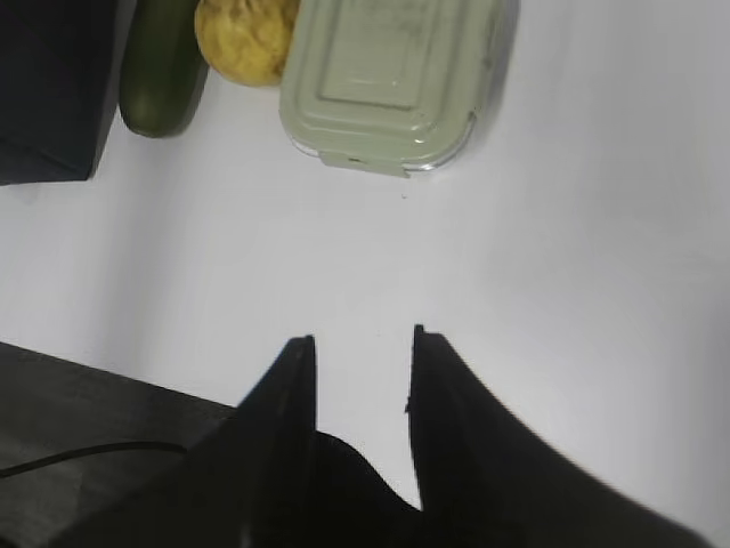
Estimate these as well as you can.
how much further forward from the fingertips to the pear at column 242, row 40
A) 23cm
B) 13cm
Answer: A) 23cm
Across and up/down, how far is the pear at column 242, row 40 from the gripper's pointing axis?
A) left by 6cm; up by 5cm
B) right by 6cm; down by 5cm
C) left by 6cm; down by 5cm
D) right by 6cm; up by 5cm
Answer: A) left by 6cm; up by 5cm
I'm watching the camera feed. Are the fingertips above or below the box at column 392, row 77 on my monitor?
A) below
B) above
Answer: A) below
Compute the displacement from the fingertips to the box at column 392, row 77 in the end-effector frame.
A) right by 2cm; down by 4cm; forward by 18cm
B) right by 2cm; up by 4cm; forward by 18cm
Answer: B) right by 2cm; up by 4cm; forward by 18cm
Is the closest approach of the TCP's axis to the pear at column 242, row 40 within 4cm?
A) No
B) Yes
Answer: A) No
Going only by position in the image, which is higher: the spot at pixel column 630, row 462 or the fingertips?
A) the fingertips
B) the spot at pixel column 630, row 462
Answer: A) the fingertips
